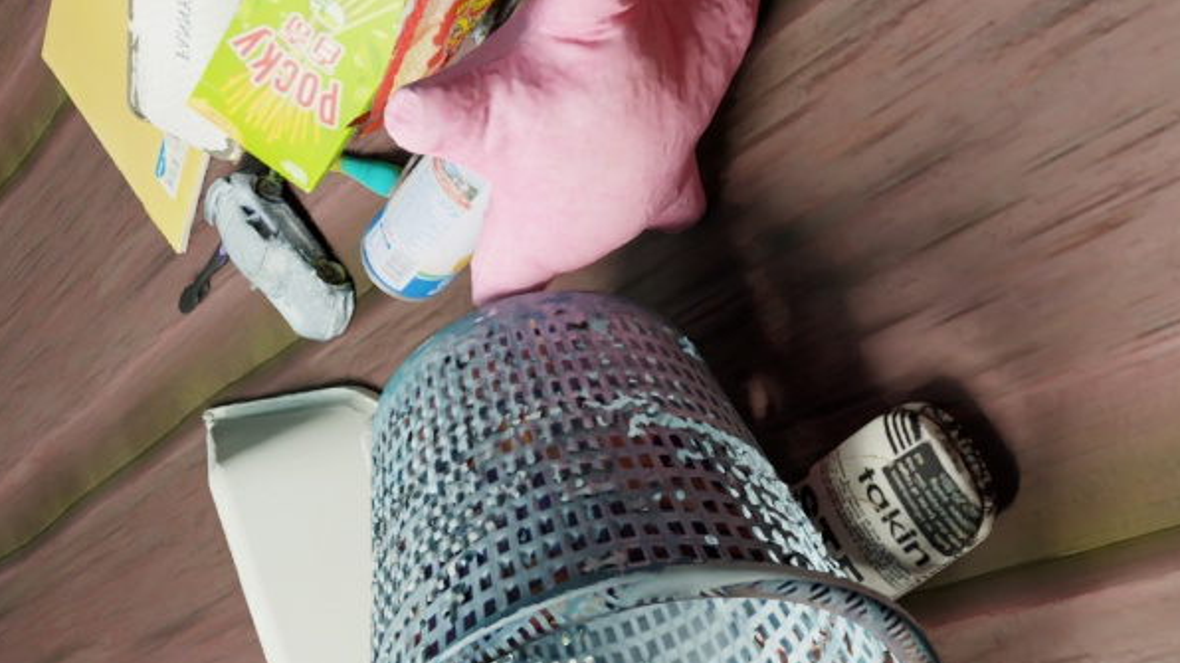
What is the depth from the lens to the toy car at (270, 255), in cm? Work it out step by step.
Opposite edges: (219, 178), (338, 336)
True size across the view ≈ 12.0 cm
Size in the image = sqrt((338 - 219)^2 + (336 - 178)^2) = 198 px
Focal length ≈ 1820 px
Distance = focal length * true size / size in the image = 1820 * 12.0 / 198 = 110.3 cm
